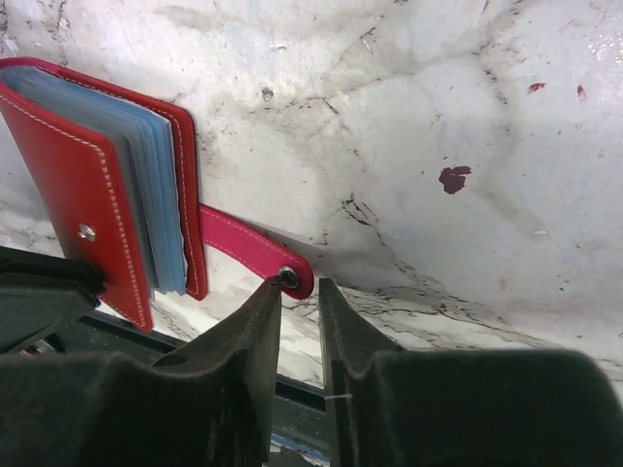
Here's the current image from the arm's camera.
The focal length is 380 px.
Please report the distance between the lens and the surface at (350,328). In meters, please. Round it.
0.09 m
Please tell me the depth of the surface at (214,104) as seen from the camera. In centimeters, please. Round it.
13 cm
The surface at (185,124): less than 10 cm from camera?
no
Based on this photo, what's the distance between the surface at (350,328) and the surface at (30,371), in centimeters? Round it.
7 cm
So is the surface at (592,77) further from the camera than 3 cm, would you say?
yes
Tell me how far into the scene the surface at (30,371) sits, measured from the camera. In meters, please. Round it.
0.03 m
